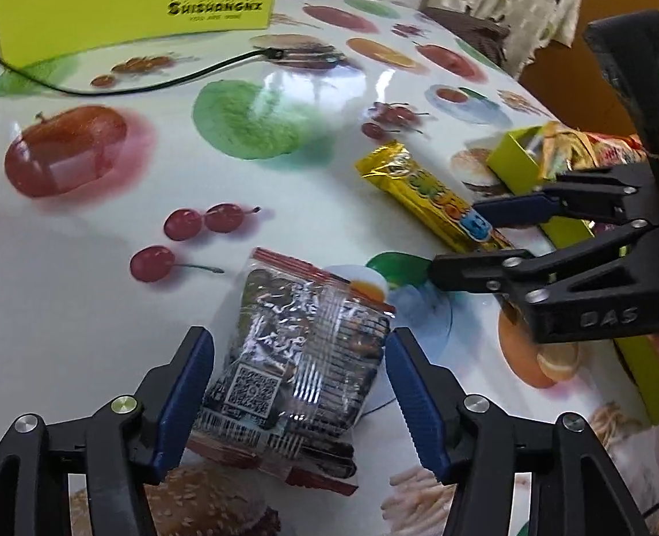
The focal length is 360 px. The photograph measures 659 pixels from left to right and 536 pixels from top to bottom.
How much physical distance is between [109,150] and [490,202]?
0.223 meters

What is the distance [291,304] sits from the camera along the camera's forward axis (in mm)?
125

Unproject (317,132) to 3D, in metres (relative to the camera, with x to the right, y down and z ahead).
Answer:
(-0.007, -0.085, 0.211)

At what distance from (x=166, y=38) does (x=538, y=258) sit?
32.1 cm

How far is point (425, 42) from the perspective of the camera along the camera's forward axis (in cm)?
39.8

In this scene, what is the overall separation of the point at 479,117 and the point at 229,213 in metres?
0.272

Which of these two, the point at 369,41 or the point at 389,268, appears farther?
the point at 369,41

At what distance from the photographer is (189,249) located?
144 millimetres

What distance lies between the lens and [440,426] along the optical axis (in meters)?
0.073

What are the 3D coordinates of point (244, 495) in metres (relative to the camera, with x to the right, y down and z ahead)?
(-0.027, 0.078, 0.100)

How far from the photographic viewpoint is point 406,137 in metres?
0.239

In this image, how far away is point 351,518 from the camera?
0.348ft

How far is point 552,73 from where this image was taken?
806 millimetres

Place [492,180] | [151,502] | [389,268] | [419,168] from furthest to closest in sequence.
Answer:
1. [492,180]
2. [419,168]
3. [389,268]
4. [151,502]

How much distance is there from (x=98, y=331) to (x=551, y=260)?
0.178 meters

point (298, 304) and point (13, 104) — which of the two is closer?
point (298, 304)

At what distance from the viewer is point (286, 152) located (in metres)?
0.193
